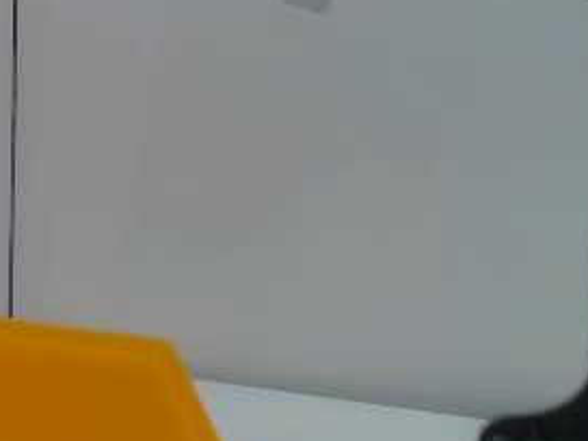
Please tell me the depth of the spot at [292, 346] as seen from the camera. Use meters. The depth is 0.89 meters.
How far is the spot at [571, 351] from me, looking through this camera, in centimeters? 85 centimeters.
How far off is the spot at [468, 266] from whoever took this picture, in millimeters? It's 854 millimeters away.
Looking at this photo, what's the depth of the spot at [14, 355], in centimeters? It's about 55 centimeters away.
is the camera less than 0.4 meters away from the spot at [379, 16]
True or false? false
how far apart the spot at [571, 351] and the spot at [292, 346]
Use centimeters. Looks like 18 centimeters.
